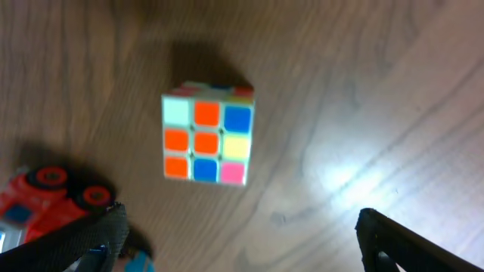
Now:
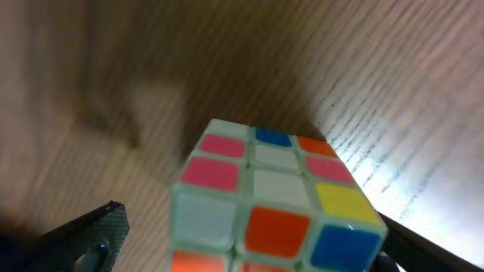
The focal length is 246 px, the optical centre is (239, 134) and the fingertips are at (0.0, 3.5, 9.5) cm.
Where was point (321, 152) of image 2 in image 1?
[245, 90]
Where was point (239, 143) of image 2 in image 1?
[198, 89]
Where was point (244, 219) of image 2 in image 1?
[192, 108]
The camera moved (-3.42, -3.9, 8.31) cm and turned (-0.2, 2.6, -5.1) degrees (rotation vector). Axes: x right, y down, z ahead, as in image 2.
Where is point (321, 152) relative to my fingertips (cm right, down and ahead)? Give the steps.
In image 1: (245, 90)
Lens distortion: small
With the camera's turn undone = (245, 90) rotated by (0.2, -2.6, 5.1) degrees = (238, 89)
Shift in x = 238 - 321 = -83 px
Pixels from centre = 238 - 239 = -1 px
Depth = (focal length * move right - pixels from centre * move ahead) / shift = (246 * (-3.42) - (-1) * 8.31) / (-83) = (-841.32 - (-8.31)) / (-83) = -833.01 / (-83) = 10.0 cm
Right of the camera = (x - centre x) * depth / focal length = (321 - 239) * 10.0 / 246 = 3.3 cm
Down from the camera = (y - centre y) * depth / focal length = (152 - 134) * 10.0 / 246 = 0.7 cm
From the fingertips = (right, down, depth) - fingertips = (3.3, 0.7, 10.0) - (0.0, 3.5, 9.5) = (3.3, -2.8, 0.5) cm
Between the fingers? no
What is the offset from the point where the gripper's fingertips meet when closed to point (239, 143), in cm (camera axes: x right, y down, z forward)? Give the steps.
In image 1: (198, 89)
Lens distortion: small
With the camera's turn undone = (198, 89) rotated by (0.2, -2.6, 5.1) degrees = (191, 84)
Shift in y = 84 - 143 = -59 px
Pixels from centre = 84 - 134 = -50 px
Depth = (focal length * move down - pixels from centre * move ahead) / shift = (246 * (-3.9) - (-50) * 8.31) / (-59) = (-959.4 - (-415.5)) / (-59) = -543.9 / (-59) = 9.2 cm
Right of the camera = (x - centre x) * depth / focal length = (239 - 239) * 9.2 / 246 = 0.0 cm
Down from the camera = (y - centre y) * depth / focal length = (143 - 134) * 9.2 / 246 = 0.3 cm
From the fingertips = (right, down, depth) - fingertips = (0.0, 0.3, 9.2) - (0.0, 3.5, 9.5) = (0.0, -3.2, -0.3) cm
Between the fingers? no
